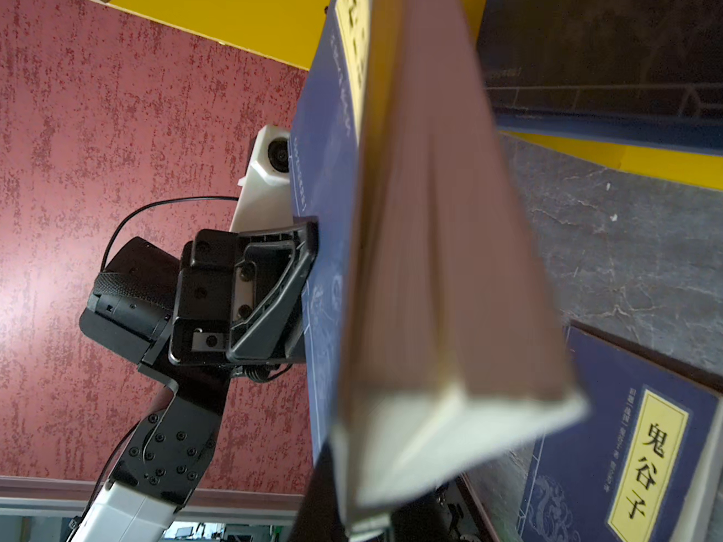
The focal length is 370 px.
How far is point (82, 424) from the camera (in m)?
0.590
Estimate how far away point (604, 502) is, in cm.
26.7
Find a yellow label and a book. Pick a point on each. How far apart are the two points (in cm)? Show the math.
Yellow label: at (663, 420), depth: about 24.0 cm
Book: at (623, 479), depth: about 25.7 cm
Gap across the image: about 4.9 cm
Depth gap = 25.7 - 24.0 = 1.7 cm
Straight-line distance = sqrt(gap across the image^2 + depth gap^2) = sqrt(4.9^2 + 1.7^2) = 5.2 cm
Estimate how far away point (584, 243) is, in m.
0.345
